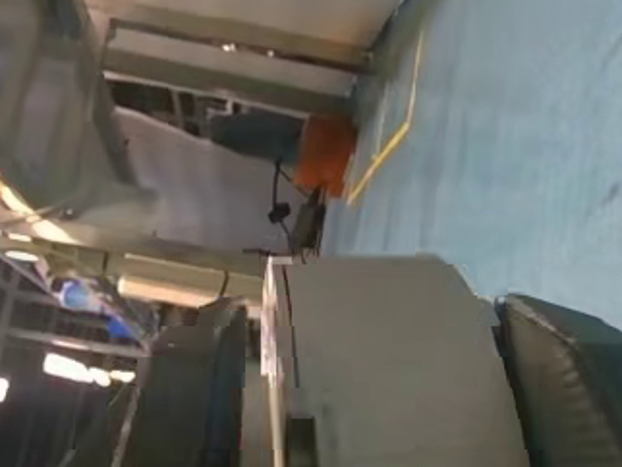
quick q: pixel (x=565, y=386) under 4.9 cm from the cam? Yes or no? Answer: no
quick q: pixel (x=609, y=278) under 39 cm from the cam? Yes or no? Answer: yes
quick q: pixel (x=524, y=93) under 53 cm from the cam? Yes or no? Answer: yes
